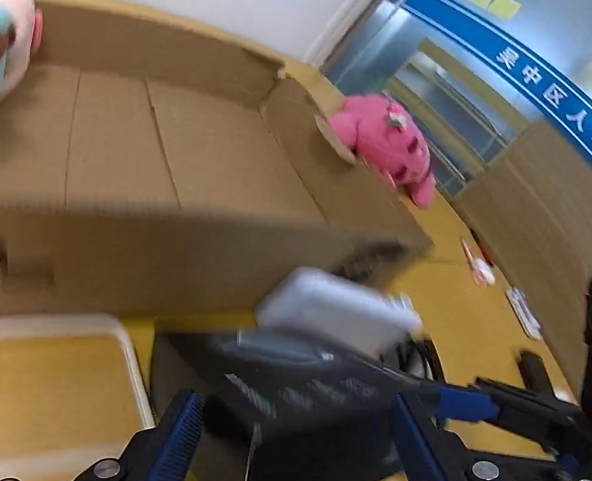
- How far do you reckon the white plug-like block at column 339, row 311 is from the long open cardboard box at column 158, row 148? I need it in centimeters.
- 21.8 cm
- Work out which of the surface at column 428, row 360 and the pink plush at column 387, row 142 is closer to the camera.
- The surface at column 428, row 360
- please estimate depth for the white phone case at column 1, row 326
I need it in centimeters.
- 14.1 cm
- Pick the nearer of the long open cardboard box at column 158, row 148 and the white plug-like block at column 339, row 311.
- The white plug-like block
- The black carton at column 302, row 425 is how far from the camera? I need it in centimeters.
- 9.0 cm
